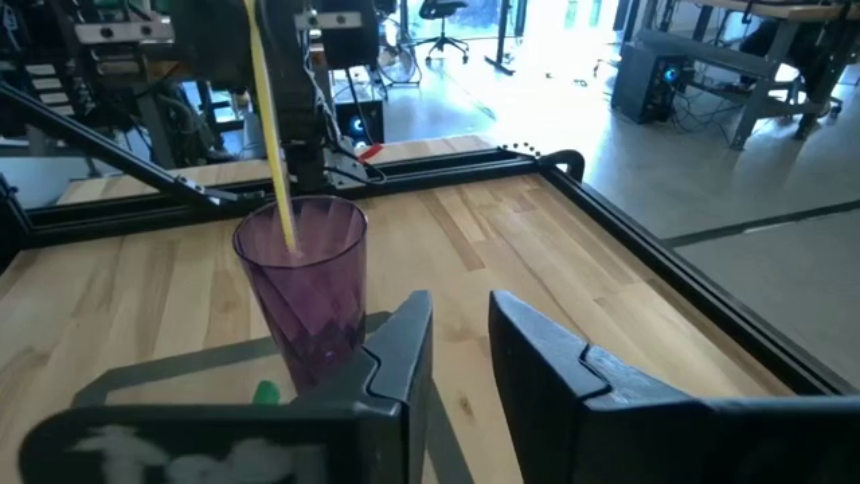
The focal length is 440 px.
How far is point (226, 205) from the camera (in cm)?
58.8
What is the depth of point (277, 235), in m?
0.323
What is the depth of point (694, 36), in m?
3.355
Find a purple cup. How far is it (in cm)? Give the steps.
Pixel: (309, 281)
Endpoints: (262, 309), (364, 265)
Span in the image = sqrt((364 - 262)^2 + (309 - 265)^2) = 111 px
Physical span ≈ 7.5 cm
Depth = focal length * physical span / span in the image = 440 * 7.5 / 111 = 29.7 cm
